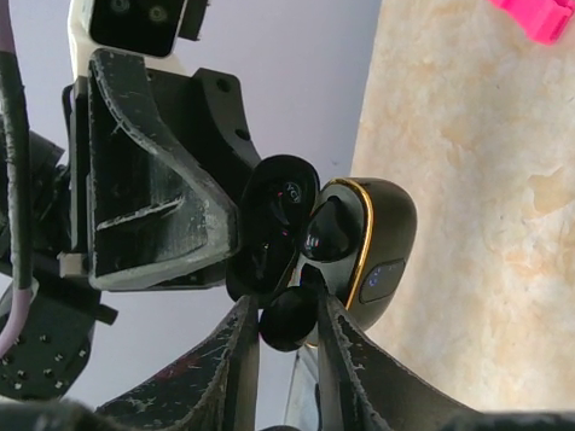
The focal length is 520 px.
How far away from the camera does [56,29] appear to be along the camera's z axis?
22.71 inches

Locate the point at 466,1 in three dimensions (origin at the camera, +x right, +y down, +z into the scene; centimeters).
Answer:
(15.1, -18.0, 43.9)

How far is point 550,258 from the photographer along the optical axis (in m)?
0.322

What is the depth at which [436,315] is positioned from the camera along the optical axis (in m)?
0.435

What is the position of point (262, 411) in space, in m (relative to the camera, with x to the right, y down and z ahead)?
(-0.036, 0.289, 0.762)

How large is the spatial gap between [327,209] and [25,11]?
1.809 ft

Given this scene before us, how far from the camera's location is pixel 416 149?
495 millimetres

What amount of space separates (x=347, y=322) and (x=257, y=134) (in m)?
0.556

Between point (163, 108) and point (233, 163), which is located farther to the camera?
point (163, 108)

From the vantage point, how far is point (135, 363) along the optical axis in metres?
0.693

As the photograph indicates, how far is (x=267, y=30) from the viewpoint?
631 millimetres

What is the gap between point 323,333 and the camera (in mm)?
140

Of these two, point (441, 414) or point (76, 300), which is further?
point (76, 300)

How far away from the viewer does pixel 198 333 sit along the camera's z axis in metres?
0.706

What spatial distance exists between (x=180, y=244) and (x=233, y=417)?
94 mm

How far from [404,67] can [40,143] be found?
0.375m

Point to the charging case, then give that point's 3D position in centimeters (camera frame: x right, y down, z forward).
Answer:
(361, 249), at (2.0, 0.9, 14.0)

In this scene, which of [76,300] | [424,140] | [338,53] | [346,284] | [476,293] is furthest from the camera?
[338,53]
